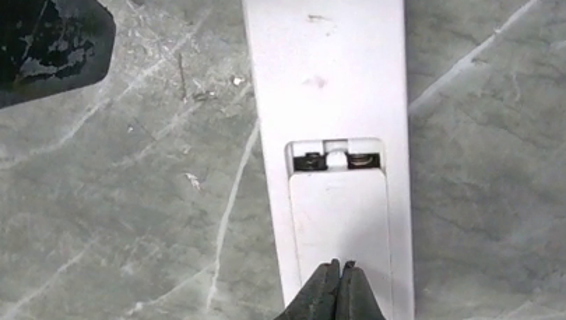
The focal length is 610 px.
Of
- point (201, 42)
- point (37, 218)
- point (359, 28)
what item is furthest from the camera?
point (37, 218)

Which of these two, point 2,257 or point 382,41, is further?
point 2,257

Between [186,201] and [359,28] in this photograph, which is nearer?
[359,28]

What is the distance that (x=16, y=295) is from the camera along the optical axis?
0.204m

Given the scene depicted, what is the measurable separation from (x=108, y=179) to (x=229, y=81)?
1.89 inches

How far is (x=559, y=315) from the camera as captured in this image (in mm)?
175

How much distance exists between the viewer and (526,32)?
0.483 feet

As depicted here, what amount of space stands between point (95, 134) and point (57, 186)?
2.2 cm

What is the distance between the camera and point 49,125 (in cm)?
17.9

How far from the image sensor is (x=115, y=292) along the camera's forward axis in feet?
0.649

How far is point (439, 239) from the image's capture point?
6.79 inches

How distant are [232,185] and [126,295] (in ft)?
0.178

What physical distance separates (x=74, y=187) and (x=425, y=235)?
103 mm

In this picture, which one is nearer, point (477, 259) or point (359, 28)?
point (359, 28)

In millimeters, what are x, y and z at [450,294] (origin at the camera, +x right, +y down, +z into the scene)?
(51, 41, 179)

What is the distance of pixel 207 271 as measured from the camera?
189mm

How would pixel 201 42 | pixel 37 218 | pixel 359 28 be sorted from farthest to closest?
pixel 37 218, pixel 201 42, pixel 359 28

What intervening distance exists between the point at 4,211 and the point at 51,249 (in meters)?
0.017

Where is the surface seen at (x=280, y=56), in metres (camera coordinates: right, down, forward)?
(0.000, -0.023, 0.139)

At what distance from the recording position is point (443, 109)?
158mm

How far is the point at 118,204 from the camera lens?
185 millimetres

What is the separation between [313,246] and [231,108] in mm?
44

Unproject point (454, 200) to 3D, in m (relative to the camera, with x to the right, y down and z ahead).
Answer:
(0.049, 0.011, 0.167)
